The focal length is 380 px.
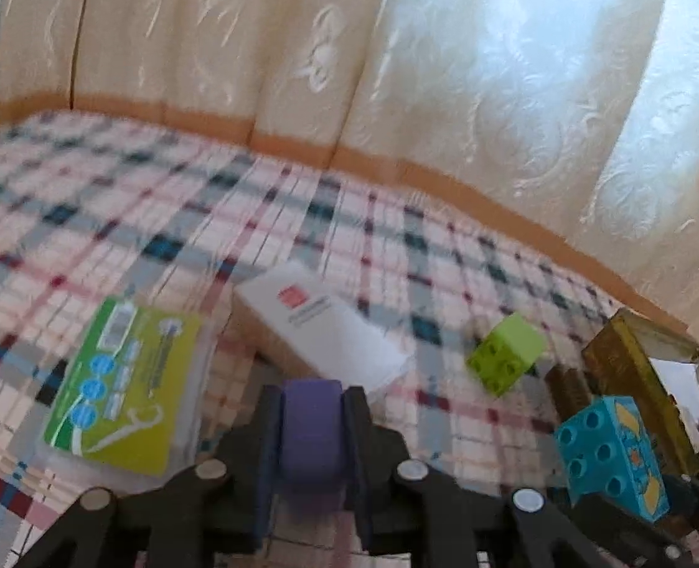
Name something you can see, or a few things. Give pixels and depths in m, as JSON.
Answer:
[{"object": "green floss pack", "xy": [124, 381], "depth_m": 0.111}, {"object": "white box", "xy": [323, 322], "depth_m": 0.168}, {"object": "small purple block", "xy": [310, 434], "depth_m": 0.104}, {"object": "blue brick", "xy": [612, 453], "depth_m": 0.117}, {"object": "plaid cloth", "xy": [12, 251], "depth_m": 0.158}]

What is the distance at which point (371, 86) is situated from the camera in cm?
31.1

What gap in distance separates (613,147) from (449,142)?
187 millimetres

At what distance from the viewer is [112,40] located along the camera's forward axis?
0.274m

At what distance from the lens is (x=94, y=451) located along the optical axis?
8.9 centimetres

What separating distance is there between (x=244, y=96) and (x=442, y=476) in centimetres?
36.0

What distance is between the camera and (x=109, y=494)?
6.0 centimetres

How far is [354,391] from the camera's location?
0.378 feet

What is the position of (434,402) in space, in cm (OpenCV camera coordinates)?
(4.5, 6.1, 19.0)

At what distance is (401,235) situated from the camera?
0.321 m

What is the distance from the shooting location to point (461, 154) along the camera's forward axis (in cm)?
37.4

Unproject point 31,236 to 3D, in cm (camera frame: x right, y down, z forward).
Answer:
(-19.2, -3.3, 17.2)

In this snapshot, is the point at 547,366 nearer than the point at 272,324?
No

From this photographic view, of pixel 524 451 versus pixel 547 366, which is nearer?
pixel 524 451

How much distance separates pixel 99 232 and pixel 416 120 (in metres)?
0.296

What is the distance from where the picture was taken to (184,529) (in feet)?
0.181

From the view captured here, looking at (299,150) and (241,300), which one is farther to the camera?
(299,150)

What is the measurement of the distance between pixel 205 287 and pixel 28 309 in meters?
0.098
